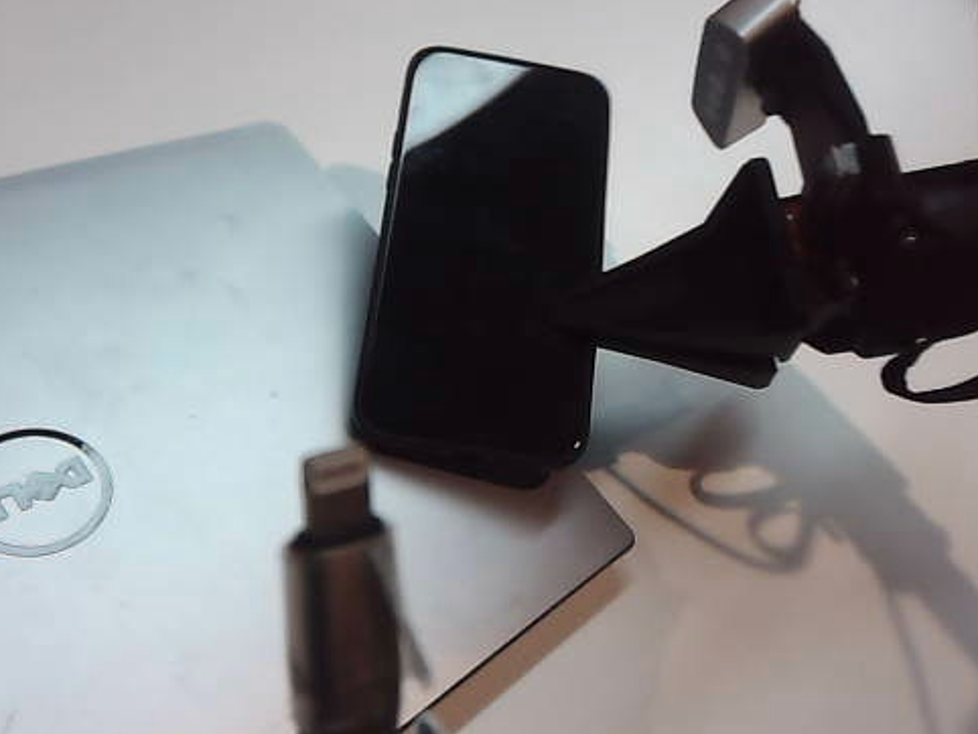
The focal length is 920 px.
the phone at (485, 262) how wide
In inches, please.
3.0

